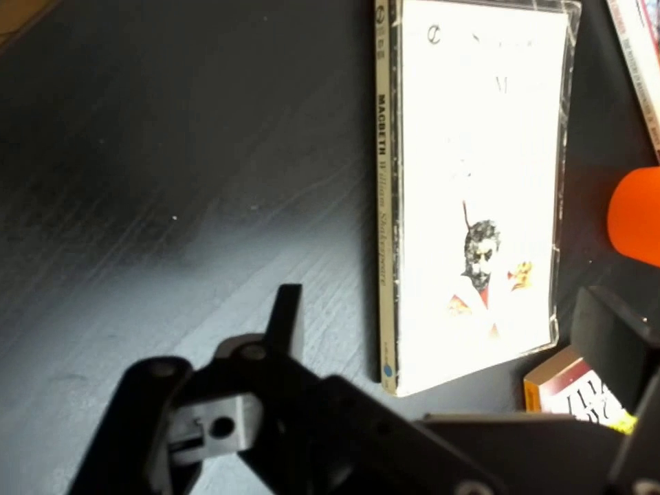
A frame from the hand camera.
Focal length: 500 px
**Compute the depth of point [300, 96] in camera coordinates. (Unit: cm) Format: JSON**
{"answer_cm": 19.5}

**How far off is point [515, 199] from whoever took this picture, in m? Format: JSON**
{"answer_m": 0.247}

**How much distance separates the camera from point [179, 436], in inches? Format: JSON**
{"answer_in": 3.8}

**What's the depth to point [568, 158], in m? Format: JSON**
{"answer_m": 0.287}

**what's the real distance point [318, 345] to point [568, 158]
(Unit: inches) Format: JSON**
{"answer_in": 7.2}

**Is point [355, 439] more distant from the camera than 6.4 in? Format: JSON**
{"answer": false}

